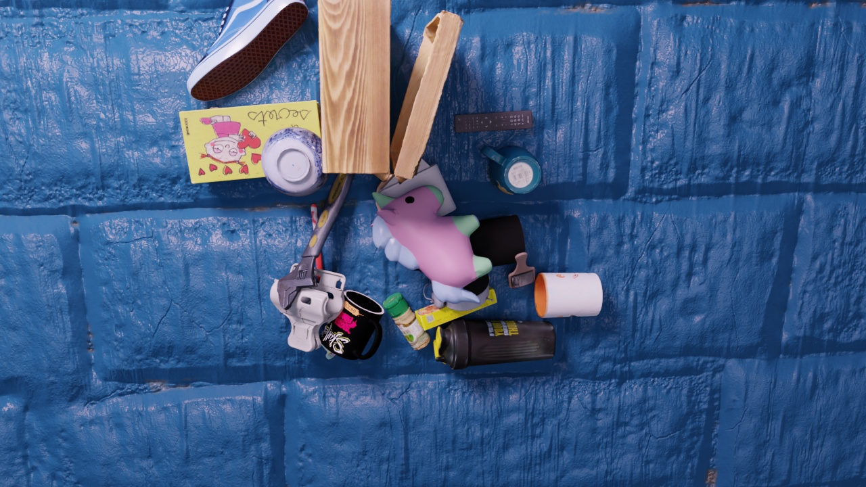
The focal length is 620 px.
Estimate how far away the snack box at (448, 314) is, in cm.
113.9
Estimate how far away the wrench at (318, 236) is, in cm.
107.0
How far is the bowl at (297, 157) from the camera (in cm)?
99.4
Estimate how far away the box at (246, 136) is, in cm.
103.8
